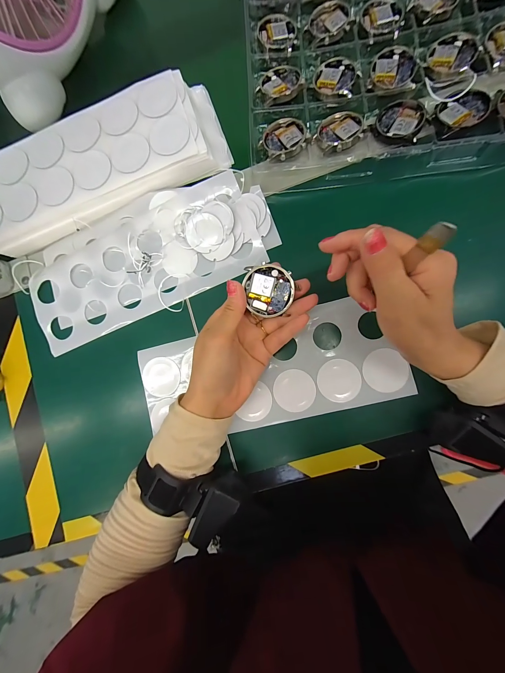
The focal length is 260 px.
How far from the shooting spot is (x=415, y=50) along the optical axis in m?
0.267

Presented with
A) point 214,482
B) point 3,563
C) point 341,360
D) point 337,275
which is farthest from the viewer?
point 3,563

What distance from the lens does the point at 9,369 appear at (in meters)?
0.316

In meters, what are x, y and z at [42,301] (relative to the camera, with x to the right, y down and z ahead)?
(-0.253, -0.043, 0.309)

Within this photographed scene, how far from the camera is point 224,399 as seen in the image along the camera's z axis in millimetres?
219

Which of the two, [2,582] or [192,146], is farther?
[2,582]

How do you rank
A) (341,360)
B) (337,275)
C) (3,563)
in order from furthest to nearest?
(3,563), (341,360), (337,275)

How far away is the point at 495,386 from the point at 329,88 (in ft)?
1.099

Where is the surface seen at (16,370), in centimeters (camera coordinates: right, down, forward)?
(-29.0, 4.2, 31.5)

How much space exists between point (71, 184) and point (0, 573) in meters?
1.694

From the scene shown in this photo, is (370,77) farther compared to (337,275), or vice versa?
(370,77)

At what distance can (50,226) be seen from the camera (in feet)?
0.976

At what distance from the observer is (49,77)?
30.9 centimetres

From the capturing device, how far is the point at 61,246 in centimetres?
31.3

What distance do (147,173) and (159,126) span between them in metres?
0.051

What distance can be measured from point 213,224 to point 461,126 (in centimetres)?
26.4

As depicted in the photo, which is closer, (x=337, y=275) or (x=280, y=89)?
(x=337, y=275)

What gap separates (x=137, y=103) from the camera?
0.908 ft

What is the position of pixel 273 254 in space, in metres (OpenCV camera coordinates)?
(0.023, -0.090, 0.281)

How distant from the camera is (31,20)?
0.276 m

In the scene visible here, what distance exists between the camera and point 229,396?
0.222 meters

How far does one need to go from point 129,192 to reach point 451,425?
1.276ft

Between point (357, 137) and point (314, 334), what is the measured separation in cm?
20.6
